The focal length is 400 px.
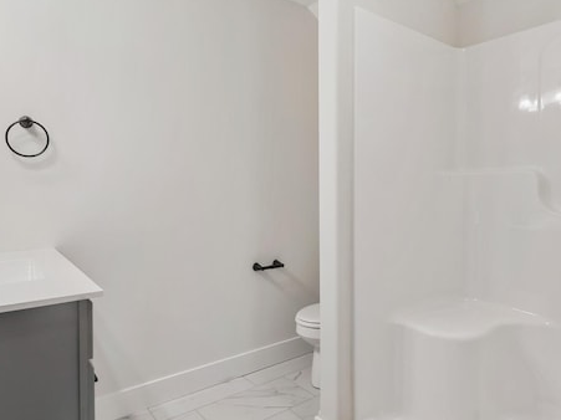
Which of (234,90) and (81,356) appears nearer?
(81,356)

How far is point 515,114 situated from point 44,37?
2232mm

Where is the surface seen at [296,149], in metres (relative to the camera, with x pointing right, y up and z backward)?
(0.11, 0.41, -2.64)

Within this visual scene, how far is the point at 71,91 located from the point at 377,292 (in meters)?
1.67

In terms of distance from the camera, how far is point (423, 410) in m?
1.69

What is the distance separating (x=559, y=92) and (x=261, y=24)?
1.65m

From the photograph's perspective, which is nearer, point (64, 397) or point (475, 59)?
point (64, 397)

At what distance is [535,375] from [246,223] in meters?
1.63

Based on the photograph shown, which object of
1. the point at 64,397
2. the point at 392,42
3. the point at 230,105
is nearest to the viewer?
the point at 64,397

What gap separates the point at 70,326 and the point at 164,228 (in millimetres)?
1052

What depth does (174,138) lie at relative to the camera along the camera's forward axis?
6.99 ft

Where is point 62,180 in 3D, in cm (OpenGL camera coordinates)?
(-100, 14, -181)

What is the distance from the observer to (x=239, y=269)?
7.95 ft

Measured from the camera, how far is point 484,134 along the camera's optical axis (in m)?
2.04

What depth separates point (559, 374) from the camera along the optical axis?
170 centimetres

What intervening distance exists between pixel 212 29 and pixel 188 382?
78.2 inches

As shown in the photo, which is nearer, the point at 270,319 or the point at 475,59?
the point at 475,59

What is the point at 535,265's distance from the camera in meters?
1.84

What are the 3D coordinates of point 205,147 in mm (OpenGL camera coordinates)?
(-424, 359, -2241)

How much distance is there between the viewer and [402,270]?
1.84 metres

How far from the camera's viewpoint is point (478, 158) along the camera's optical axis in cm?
207

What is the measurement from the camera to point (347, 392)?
172 centimetres

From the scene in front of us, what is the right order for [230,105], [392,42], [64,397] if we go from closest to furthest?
[64,397] < [392,42] < [230,105]
